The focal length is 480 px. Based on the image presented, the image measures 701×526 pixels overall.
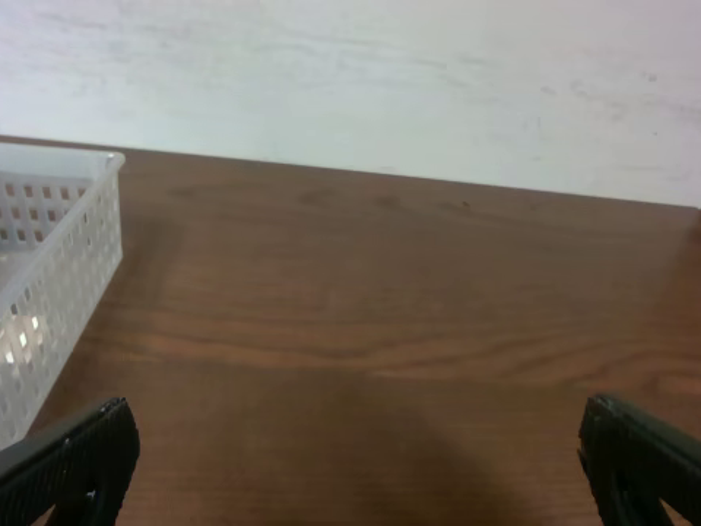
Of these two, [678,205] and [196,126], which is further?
[678,205]

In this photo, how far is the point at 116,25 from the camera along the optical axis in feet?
1.694

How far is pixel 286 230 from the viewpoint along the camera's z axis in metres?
0.476

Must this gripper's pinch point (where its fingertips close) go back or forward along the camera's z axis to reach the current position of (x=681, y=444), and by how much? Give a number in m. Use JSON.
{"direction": "back", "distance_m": 0.025}

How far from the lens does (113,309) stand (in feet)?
1.156

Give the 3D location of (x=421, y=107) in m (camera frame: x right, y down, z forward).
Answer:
(0.087, -0.190, 0.578)

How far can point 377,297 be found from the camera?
405 millimetres

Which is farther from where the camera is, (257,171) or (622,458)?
(257,171)

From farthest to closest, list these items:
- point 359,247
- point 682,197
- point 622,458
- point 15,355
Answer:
point 682,197 → point 359,247 → point 15,355 → point 622,458

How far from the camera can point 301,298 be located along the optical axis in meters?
0.391

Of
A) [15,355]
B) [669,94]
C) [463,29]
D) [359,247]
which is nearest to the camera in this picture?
[15,355]

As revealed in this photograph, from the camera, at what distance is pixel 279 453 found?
0.894 ft

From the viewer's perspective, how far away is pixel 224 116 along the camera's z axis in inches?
22.68

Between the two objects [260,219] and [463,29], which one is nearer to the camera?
[260,219]

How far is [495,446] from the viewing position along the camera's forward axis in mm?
296

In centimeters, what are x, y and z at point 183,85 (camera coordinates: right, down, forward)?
(-19.7, -20.9, 55.4)

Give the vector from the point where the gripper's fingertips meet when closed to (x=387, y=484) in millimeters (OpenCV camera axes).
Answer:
(21, 90, 171)

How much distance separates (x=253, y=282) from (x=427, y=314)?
0.486 ft

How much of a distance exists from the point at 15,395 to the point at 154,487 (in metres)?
0.086

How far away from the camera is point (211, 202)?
0.505 m

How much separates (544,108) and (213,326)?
1.564ft

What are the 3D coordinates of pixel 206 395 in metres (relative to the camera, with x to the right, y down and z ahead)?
(-0.091, 0.084, 0.299)

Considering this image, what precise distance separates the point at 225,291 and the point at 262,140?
0.275m

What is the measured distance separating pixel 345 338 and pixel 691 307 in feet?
1.140

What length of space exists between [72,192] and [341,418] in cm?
27.0

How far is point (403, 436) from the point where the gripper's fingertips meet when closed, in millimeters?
214

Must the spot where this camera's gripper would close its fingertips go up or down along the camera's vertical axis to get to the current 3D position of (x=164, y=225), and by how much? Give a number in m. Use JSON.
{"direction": "up", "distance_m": 0.070}
